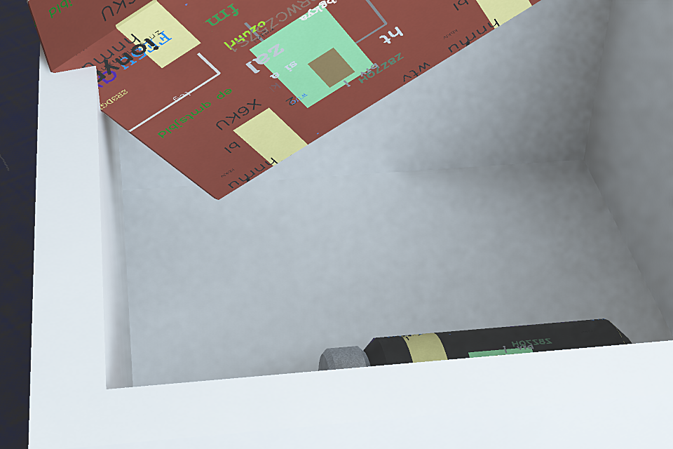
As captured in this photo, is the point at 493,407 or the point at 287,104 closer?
the point at 493,407

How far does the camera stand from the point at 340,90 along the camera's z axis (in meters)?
0.386

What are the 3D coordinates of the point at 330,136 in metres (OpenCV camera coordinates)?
(-0.003, -0.043, 0.659)

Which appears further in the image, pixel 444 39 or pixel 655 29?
pixel 655 29

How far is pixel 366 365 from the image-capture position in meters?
0.486

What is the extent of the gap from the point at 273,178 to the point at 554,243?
14.1cm

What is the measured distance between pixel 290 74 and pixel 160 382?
22.2 cm

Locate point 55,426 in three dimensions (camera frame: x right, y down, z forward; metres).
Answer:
(-0.051, 0.036, 0.245)

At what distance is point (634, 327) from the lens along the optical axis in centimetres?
59.4

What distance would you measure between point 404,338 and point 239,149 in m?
0.135

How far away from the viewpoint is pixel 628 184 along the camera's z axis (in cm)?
63.1

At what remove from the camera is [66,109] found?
12.81 inches

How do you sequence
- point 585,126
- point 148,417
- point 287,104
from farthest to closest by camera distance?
1. point 585,126
2. point 287,104
3. point 148,417

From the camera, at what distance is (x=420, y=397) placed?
0.254 metres

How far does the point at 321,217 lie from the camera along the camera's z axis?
648 millimetres

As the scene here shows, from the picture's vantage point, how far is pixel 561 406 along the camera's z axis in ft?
0.835

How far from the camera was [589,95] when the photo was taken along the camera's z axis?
0.667m

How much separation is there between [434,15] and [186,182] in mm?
307

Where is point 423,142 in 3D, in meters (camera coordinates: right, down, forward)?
(0.043, -0.041, 0.669)

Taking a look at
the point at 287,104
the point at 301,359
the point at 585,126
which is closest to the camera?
the point at 287,104

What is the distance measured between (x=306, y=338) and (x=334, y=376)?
325mm

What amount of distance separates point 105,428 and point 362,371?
0.162 feet
